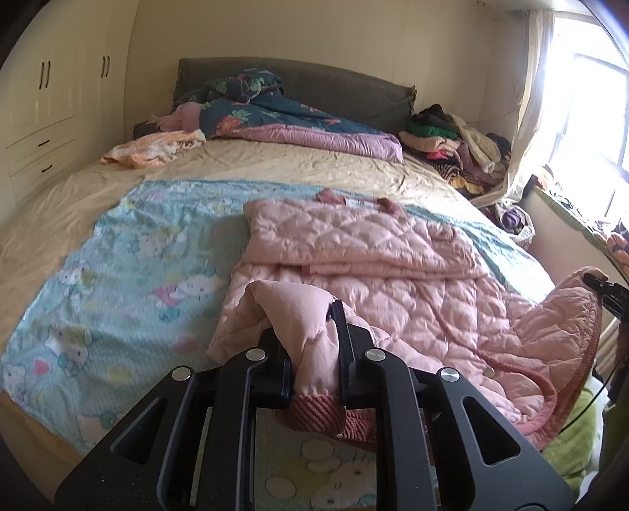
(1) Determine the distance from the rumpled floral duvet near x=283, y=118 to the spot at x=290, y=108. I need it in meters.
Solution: 0.181 meters.
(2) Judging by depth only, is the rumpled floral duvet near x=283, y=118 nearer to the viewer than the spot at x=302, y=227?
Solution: No.
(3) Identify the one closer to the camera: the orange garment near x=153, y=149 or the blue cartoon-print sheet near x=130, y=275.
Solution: The blue cartoon-print sheet.
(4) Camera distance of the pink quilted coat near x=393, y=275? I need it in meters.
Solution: 0.385 meters.
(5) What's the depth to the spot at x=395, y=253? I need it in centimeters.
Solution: 37.2 centimeters.
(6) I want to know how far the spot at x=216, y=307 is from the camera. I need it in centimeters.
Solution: 29.9 centimeters.
